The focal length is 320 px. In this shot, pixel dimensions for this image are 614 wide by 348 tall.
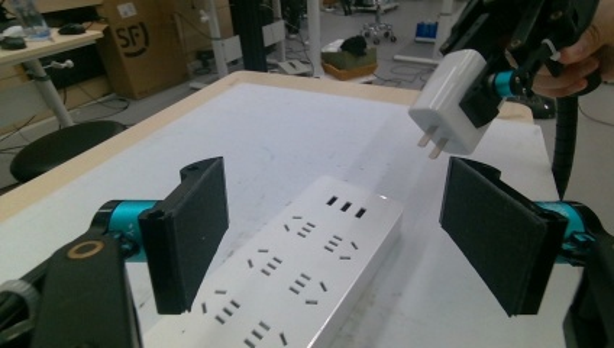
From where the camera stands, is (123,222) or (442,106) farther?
(442,106)

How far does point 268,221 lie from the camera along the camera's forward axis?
11.88 inches

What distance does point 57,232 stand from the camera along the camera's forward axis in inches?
11.87

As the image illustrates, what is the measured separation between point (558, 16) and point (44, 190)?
0.511 metres

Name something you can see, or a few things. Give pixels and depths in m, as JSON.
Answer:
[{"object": "charger", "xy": [448, 105], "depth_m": 0.183}]

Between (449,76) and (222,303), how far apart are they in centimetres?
20.0

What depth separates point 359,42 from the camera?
213.7 centimetres

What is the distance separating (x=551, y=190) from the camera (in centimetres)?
32.0

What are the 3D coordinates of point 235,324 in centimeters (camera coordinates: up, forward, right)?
(-9.1, 18.9, -4.4)

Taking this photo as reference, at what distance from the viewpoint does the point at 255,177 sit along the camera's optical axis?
359 mm

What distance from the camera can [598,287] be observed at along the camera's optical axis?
5.6 centimetres

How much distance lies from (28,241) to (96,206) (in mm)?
61

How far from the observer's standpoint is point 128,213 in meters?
0.077

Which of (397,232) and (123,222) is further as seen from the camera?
(397,232)

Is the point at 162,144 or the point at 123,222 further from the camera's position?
the point at 162,144

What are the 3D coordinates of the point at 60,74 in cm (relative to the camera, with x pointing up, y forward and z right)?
(66.3, 208.2, -165.2)

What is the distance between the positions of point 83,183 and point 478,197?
0.417 metres

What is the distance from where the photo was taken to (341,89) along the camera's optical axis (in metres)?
0.586
